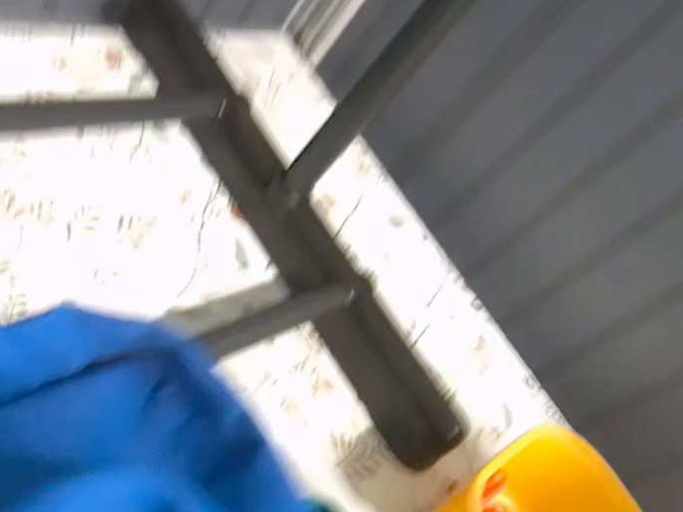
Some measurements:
Measure how far the point at (594, 488) and the point at (366, 490) are from each other. Report lengths in inches. Use a full sentence. The distance separating the point at (594, 488) and the point at (366, 490) is roughly 5.8 inches.
Measure how far the point at (499, 447) and the point at (248, 329) are from each other. Report lengths in inches. Use a full sentence. The distance separating the point at (499, 447) and the point at (248, 329) is roughly 10.0 inches.
Measure how far the point at (168, 284) and the point at (386, 355) are from each other. Report lengths in inches. Use a full sentence. The distance separating the point at (168, 284) and the point at (386, 355) is roughly 5.9 inches.
Which is further off, the point at (282, 408) or the point at (499, 447)? Use a full sentence. Between the point at (499, 447) and the point at (282, 408), the one that lies farther from the camera is the point at (499, 447).
the depth at the point at (386, 355)? Report lengths in inches. Use a full sentence. From where the picture was taken, the point at (386, 355) is about 17.8 inches away.
